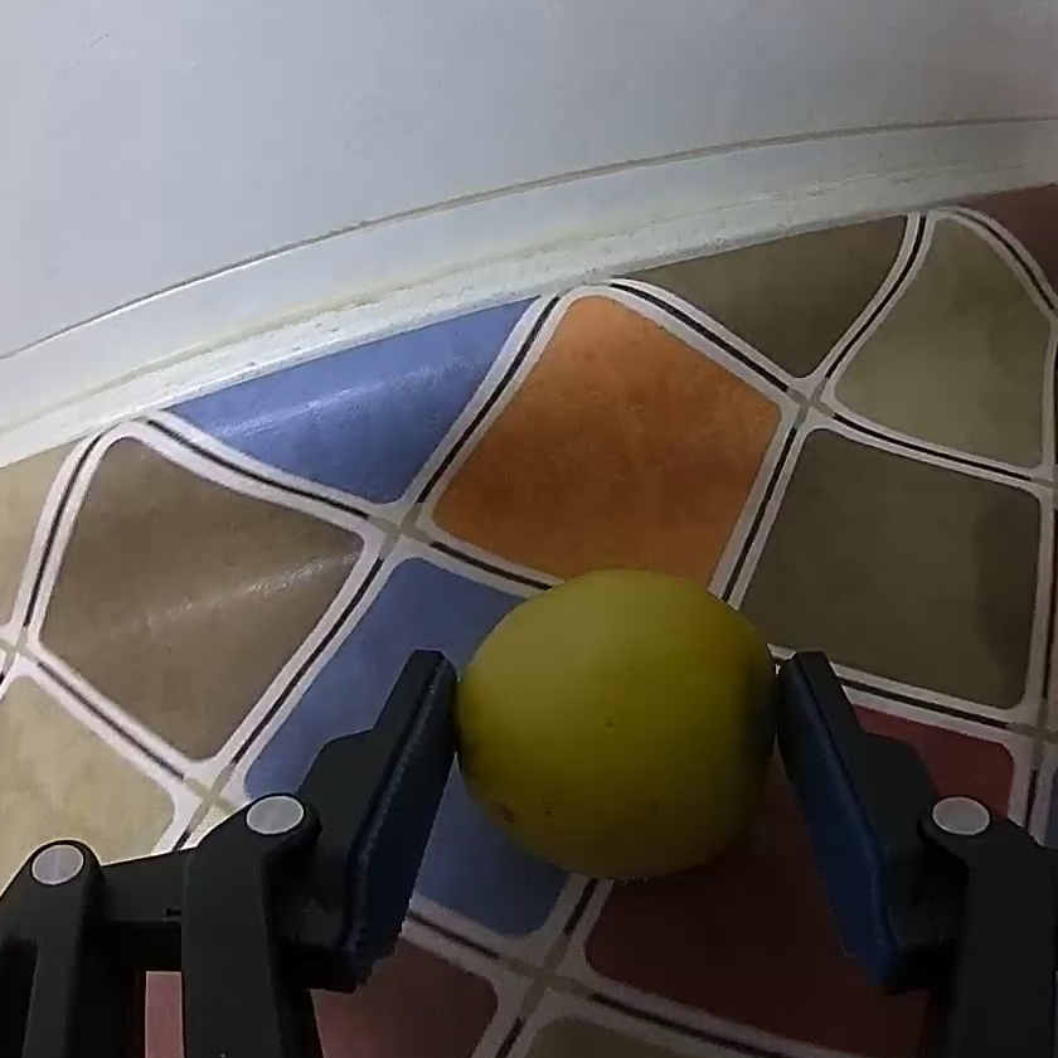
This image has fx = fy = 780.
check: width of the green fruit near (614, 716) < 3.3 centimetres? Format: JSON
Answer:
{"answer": false}
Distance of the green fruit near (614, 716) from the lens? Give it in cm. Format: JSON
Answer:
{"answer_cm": 9.5}
